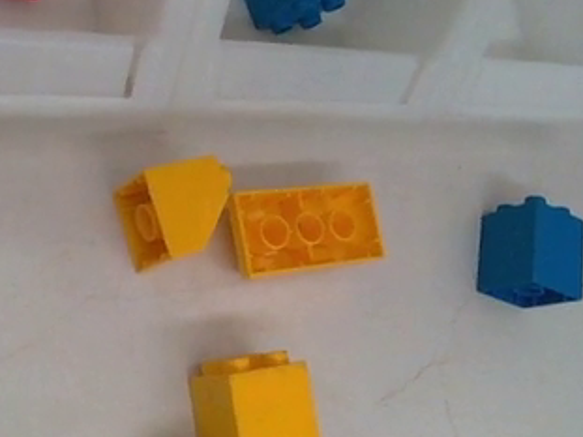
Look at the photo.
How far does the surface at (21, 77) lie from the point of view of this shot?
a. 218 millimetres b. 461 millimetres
a
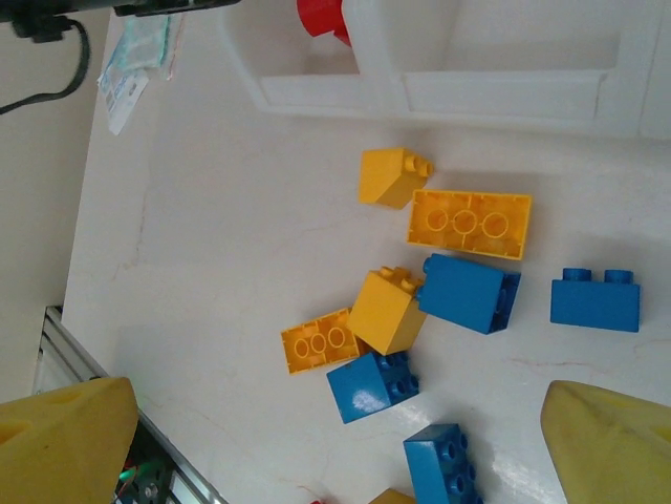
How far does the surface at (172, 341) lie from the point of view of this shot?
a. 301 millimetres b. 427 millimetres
b
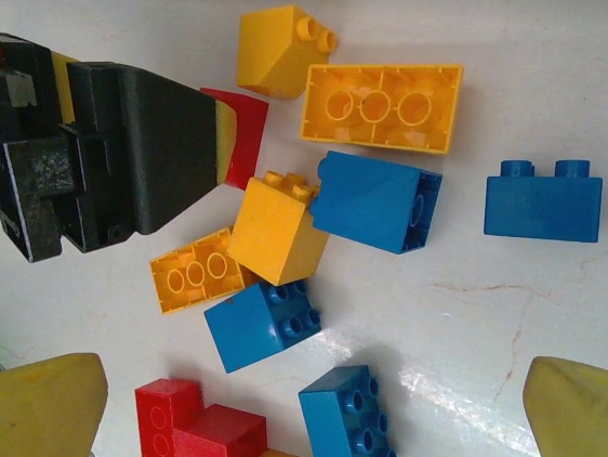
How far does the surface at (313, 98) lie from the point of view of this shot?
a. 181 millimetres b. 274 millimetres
a
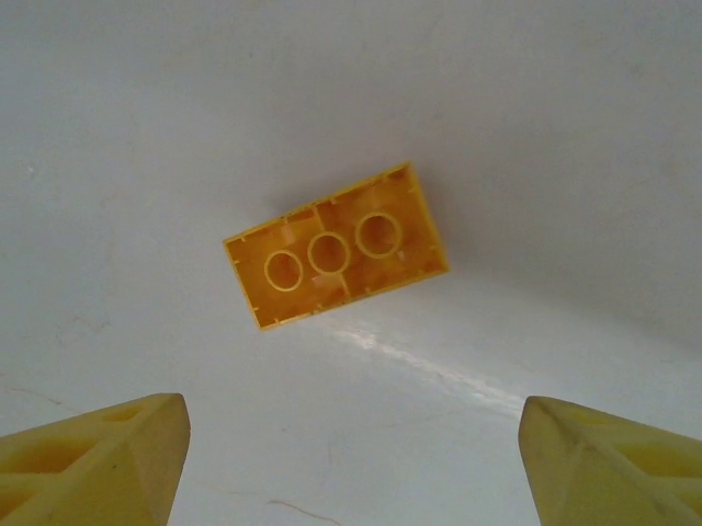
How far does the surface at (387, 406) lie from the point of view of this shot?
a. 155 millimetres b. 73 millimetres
a
